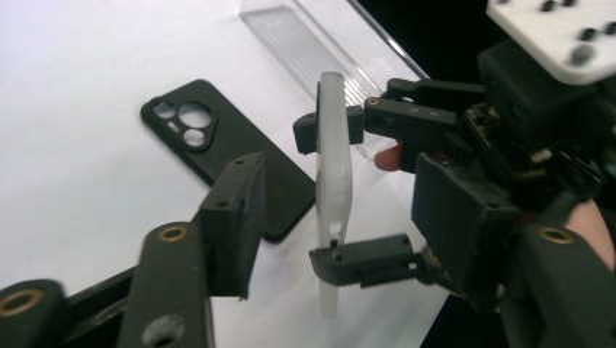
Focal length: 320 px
Is the separation between the black phone case at (225, 154) and the camera under 10 cm? Return a boolean.
False
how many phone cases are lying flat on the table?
Just one
Work out whether the point at (523, 289) or the point at (215, 90) is the more distant one.
Between the point at (215, 90) and the point at (523, 289), the one that lies farther from the camera is the point at (215, 90).
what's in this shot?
A wrist-view of black gripper fingers around a thin pale object held edge-on, with a dark phone case and a clear plastic tray on a white surface behind it.
does the camera sit more than 63 cm from the point at (211, 22)
Return a boolean.
False
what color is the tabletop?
White
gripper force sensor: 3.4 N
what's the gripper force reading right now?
The gripper force sensor reads 3.4 N.
